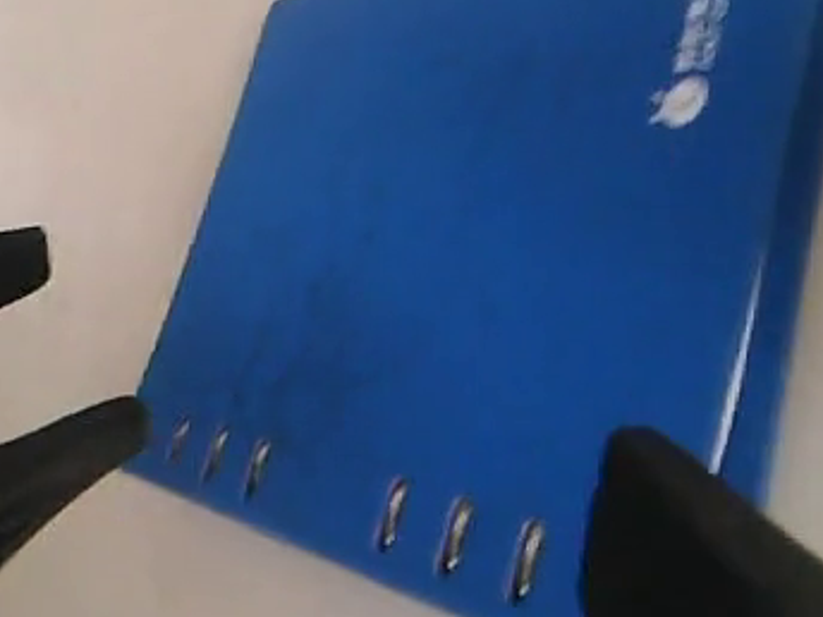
Does the blue cover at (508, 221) lie left or right of the jaws?
(A) right (B) left
=> (A) right
How much reach is still needed along the approach axis to get level with the blue cover?
(A) 14 cm (B) 9 cm
=> (A) 14 cm
